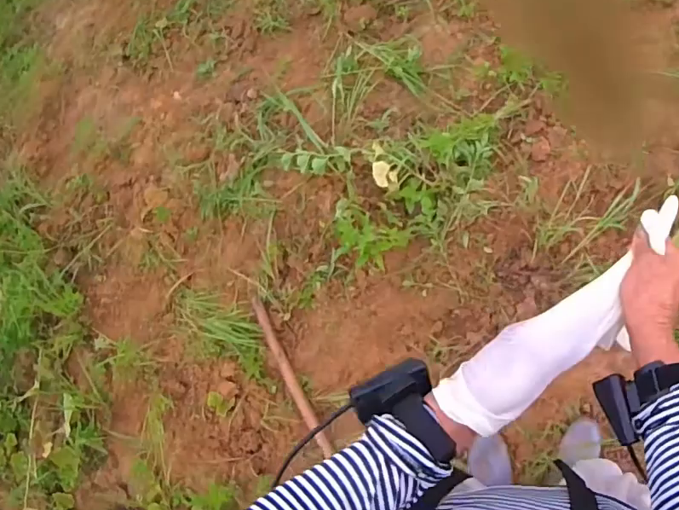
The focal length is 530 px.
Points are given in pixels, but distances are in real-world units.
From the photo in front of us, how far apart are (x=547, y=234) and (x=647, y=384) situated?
87.9 centimetres

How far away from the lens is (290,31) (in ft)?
5.538

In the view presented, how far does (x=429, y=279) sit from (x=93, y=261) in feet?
3.871

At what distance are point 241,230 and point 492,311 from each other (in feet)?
2.384

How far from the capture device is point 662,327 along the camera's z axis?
39.3 centimetres

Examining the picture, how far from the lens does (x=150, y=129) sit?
172.3cm

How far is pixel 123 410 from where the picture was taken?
1.545m

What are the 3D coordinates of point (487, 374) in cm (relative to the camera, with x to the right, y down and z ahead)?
(11.1, 9.3, 38.8)

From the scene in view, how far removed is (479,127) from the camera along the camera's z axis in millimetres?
1338

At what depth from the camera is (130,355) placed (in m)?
1.436

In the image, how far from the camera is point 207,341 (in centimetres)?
142.6

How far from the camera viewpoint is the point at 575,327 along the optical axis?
0.408 meters

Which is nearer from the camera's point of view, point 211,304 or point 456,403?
point 456,403

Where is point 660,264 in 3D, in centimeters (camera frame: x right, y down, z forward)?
(28.9, 1.2, 41.5)

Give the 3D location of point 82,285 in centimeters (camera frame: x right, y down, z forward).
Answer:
(-91.9, 11.6, 169.1)

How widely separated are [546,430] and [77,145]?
1856 millimetres

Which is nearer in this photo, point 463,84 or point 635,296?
point 635,296

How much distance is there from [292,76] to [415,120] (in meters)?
0.449

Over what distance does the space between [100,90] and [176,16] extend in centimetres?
41.7

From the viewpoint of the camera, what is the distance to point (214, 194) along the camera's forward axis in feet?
5.032

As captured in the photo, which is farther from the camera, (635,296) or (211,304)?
(211,304)
